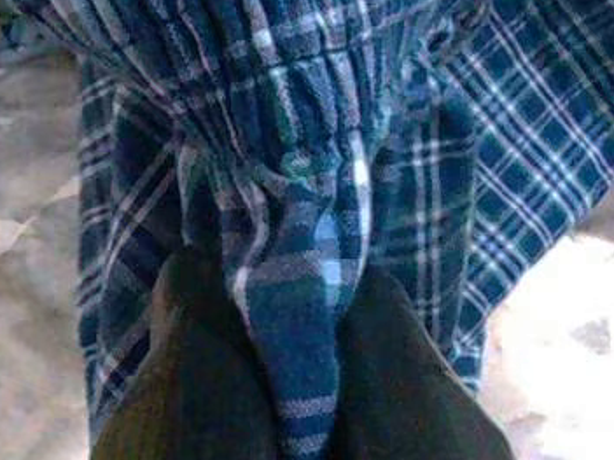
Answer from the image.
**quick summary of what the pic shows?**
Two dark gripper fingers are at a bunched blue plaid cloth with white stripes, over a pale mottled surface.

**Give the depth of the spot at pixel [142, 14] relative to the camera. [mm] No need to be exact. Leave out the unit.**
64

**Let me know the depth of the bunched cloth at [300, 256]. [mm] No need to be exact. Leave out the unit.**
65

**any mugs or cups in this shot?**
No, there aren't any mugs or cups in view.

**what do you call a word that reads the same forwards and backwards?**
A palindrome

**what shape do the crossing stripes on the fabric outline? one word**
Rectangles

